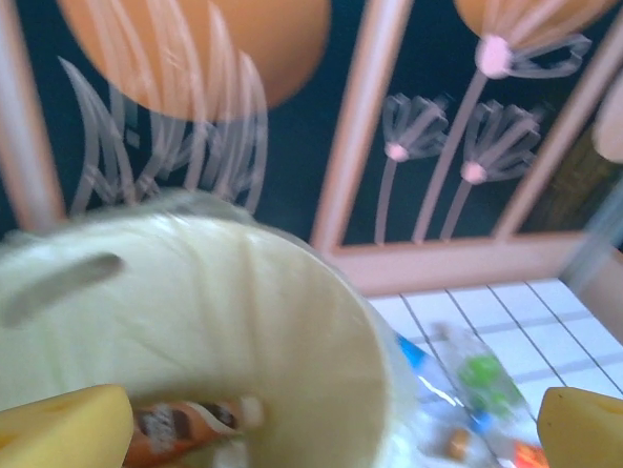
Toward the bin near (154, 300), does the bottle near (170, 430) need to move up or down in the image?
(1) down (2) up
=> (2)
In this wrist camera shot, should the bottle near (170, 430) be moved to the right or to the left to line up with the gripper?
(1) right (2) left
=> (1)
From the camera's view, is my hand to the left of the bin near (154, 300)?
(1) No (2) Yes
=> (1)
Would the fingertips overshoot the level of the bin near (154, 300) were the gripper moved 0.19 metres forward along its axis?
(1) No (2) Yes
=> (1)
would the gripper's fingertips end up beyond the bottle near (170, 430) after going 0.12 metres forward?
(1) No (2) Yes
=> (1)
